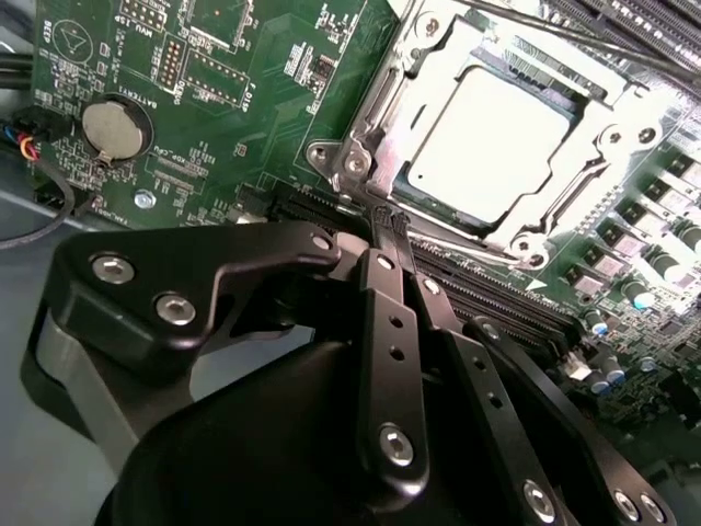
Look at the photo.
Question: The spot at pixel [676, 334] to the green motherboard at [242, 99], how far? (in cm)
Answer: Looks like 20.6 cm.

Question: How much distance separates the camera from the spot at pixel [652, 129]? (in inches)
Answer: Somewhere near 5.6 in.

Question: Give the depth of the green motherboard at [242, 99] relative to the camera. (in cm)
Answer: I'd say 14.3 cm.

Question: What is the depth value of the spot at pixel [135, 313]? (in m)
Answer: Estimated at 0.067 m.

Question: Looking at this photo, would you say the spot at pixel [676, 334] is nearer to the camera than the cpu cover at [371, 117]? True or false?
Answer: false

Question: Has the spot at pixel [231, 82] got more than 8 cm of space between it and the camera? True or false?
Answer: true

